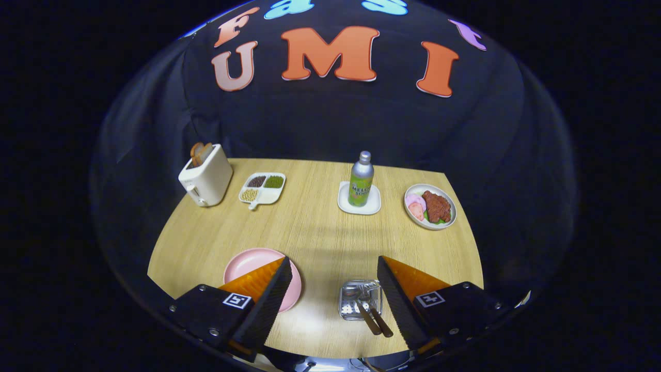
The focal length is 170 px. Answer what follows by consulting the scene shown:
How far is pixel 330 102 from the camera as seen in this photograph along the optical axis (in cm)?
53.4

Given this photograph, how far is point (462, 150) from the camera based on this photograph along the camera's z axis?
57.3cm

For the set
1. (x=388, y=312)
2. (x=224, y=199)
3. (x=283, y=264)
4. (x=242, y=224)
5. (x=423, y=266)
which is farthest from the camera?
(x=224, y=199)

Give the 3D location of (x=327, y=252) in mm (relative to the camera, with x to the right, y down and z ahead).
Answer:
(-15, 170, 400)

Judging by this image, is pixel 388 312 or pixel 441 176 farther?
pixel 441 176

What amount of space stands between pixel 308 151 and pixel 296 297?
0.634m

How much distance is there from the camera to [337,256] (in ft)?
1.284

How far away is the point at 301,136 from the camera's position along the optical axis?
2.194 feet

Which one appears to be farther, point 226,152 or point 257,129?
point 226,152

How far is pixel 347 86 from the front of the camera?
0.472 metres

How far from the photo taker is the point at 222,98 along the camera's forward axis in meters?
0.539

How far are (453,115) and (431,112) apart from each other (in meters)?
0.101

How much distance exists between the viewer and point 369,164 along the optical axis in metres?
0.404

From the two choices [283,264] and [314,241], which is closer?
[283,264]

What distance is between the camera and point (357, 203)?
0.489 m

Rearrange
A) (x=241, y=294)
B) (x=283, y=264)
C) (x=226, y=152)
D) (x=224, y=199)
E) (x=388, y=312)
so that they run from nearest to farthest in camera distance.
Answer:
(x=241, y=294), (x=283, y=264), (x=388, y=312), (x=224, y=199), (x=226, y=152)

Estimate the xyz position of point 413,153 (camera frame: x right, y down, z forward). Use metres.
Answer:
(0.338, -0.194, 0.646)

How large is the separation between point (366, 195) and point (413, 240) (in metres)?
0.200

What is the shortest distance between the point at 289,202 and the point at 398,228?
0.340 m

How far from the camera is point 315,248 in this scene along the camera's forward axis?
1.331 ft

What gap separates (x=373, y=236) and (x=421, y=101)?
0.554 m

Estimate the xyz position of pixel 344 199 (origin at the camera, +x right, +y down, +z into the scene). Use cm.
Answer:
(3.3, 2.3, 52.0)

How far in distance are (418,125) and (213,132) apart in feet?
3.263
